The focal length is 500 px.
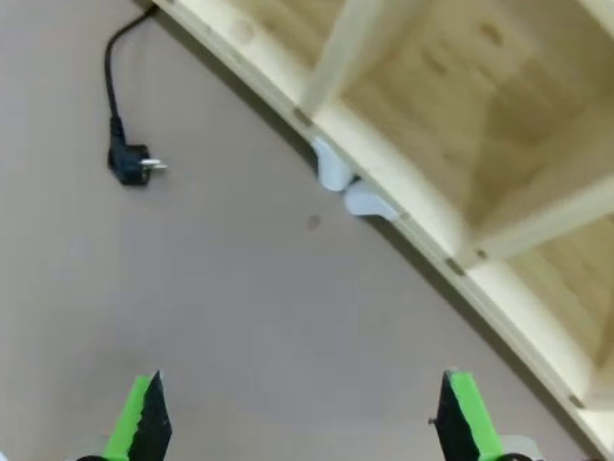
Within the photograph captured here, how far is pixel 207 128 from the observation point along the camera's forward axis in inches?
18.70

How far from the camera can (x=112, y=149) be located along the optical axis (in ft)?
1.40

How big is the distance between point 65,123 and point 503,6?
43.1 centimetres

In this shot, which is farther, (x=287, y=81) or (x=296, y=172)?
(x=296, y=172)

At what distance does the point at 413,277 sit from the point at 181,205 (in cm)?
23.5

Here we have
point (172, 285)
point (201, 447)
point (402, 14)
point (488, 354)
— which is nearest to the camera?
point (402, 14)

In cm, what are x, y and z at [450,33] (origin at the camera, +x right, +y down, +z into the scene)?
(14.8, -20.3, 47.1)

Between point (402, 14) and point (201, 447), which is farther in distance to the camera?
point (201, 447)

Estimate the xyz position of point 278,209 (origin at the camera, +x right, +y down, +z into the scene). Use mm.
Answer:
(-27, -20, 469)

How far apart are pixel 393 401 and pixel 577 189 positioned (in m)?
0.26

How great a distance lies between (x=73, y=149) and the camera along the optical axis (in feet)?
1.43

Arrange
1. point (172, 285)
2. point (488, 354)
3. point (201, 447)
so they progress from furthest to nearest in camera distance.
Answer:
point (488, 354) > point (172, 285) > point (201, 447)

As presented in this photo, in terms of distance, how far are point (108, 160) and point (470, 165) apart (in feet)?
1.11

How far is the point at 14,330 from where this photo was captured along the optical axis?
376 mm

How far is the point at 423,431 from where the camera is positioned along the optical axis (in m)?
0.44

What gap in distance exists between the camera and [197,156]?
1.526ft

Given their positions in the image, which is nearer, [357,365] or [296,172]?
[357,365]

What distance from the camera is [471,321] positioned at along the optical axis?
0.49 meters

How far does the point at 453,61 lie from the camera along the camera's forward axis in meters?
0.48

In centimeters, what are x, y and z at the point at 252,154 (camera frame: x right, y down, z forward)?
(-5.3, -7.4, 47.9)

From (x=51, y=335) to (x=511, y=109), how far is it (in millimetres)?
497

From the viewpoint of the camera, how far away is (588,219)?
278mm

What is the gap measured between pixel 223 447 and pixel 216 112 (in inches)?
12.52
